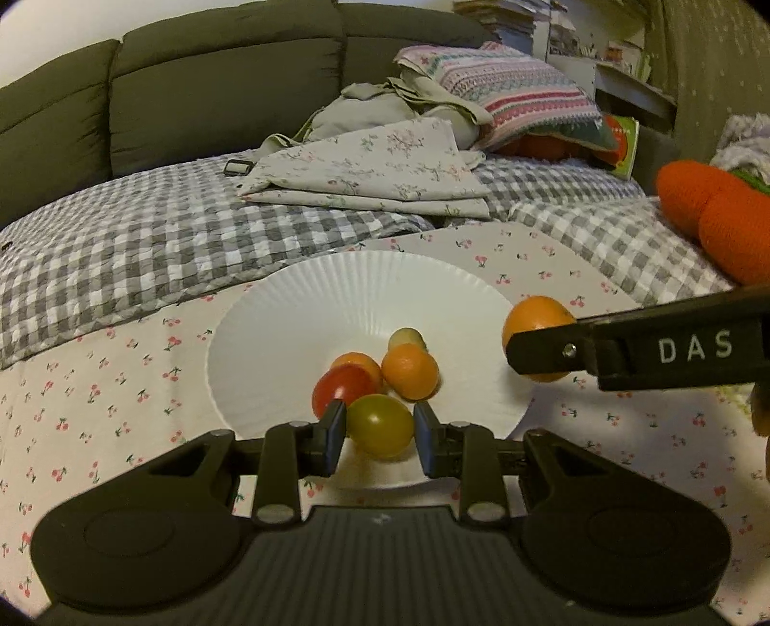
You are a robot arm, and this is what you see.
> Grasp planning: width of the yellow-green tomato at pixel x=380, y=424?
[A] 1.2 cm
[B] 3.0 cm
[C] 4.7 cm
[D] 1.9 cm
B
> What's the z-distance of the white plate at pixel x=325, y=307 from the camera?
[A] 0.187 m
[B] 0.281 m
B
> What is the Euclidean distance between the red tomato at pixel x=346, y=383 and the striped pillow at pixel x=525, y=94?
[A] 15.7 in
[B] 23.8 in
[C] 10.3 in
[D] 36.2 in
B
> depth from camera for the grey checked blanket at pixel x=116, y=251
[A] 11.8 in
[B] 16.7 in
A
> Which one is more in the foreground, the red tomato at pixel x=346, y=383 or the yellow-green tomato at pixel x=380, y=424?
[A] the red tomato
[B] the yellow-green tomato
B
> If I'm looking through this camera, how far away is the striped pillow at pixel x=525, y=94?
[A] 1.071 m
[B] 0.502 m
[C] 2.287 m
B
